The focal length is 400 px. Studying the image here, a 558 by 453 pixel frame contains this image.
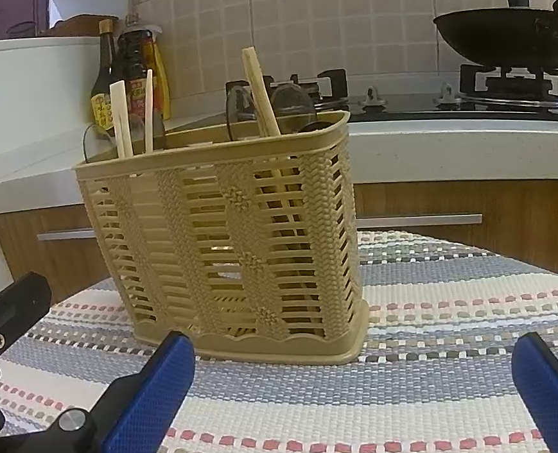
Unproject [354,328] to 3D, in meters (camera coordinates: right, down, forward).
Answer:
(0.048, 0.066, 0.246)

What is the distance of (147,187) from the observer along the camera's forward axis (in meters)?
0.228

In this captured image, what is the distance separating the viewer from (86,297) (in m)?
0.389

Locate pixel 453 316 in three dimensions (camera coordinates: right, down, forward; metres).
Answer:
(0.122, 0.065, 0.257)

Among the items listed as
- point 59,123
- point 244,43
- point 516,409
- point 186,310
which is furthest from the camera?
point 244,43

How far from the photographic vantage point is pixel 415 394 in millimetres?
202

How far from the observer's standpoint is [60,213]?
0.522 metres

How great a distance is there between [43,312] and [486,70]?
71.4cm

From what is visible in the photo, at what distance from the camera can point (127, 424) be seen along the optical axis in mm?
70

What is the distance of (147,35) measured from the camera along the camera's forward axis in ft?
2.907

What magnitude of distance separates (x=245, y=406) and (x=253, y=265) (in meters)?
0.086

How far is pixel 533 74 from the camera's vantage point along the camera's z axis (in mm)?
528

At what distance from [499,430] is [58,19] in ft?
4.640

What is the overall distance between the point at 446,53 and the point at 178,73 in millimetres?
703

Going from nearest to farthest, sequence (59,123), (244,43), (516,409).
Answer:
(516,409)
(59,123)
(244,43)

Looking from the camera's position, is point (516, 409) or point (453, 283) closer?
point (516, 409)

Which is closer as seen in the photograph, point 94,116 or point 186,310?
point 186,310

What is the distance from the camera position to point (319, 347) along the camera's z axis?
24.2 cm

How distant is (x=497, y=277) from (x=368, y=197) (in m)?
0.162

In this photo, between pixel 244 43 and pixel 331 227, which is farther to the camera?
pixel 244 43

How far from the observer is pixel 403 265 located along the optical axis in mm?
333

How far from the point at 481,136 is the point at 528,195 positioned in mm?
89

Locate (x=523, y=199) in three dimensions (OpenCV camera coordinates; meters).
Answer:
(0.256, -0.030, 0.361)
